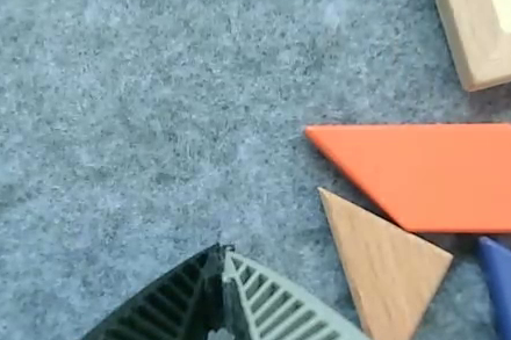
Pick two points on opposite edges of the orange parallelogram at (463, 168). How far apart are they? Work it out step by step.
Actual size ≈ 2.5 cm
Edges: (463, 124), (463, 232)
Size in pixels = 232 - 124 = 108 px
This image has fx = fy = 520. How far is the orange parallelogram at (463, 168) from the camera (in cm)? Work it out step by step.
Depth = focal length × actual size / size in pixels = 520 × 2.5 / 108 = 12.0 cm
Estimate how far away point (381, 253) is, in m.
0.12
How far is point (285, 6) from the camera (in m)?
0.14
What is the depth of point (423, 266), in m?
0.12
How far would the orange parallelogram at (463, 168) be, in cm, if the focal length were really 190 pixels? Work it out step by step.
Depth = focal length × actual size / size in pixels = 190 × 2.5 / 108 = 4.4 cm
